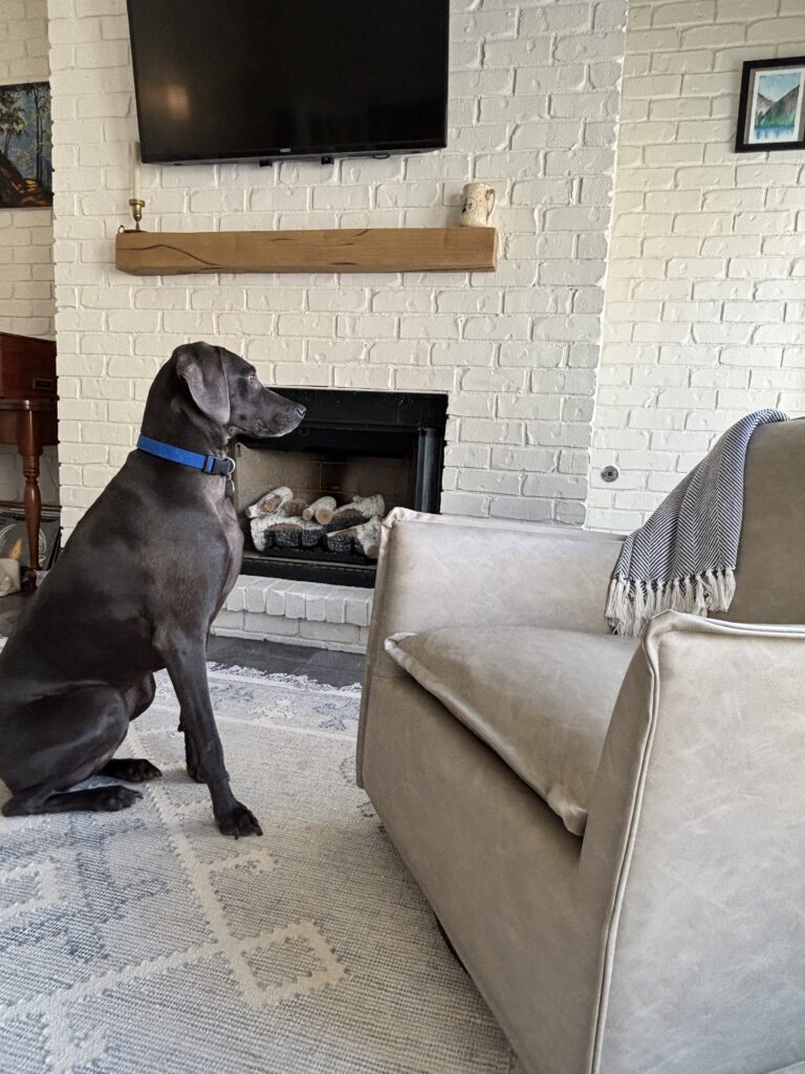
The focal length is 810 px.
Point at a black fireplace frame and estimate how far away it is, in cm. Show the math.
Location: (371, 437)
Edges: (277, 577), (406, 392)
Apparent span = sqrt((406 - 277)^2 + (577 - 392)^2) = 226 px
Physical span: about 87.3 cm
Distance = focal length * physical span / apparent span = 810 * 87.3 / 226 = 312.9 cm
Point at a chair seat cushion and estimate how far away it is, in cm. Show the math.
Location: (527, 700)
Edges: (394, 635), (602, 747)
Apparent span = sqrt((602 - 394)^2 + (747 - 635)^2) = 236 px
Physical span: about 41.9 cm
Distance = focal length * physical span / apparent span = 810 * 41.9 / 236 = 143.8 cm
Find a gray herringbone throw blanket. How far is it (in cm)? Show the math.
Location: (688, 539)
Edges: (628, 634), (767, 410)
Apparent span = sqrt((767 - 628)^2 + (634 - 410)^2) = 264 px
Physical span: about 58.4 cm
Distance = focal length * physical span / apparent span = 810 * 58.4 / 264 = 179.2 cm
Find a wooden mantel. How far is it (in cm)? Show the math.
Location: (308, 251)
Edges: (115, 254), (495, 248)
Apparent span = sqrt((495 - 115)^2 + (254 - 248)^2) = 380 px
Physical span: about 138.8 cm
Distance = focal length * physical span / apparent span = 810 * 138.8 / 380 = 295.9 cm
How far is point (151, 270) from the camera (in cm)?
308.7
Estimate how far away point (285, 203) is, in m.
3.030
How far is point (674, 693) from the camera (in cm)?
107.2
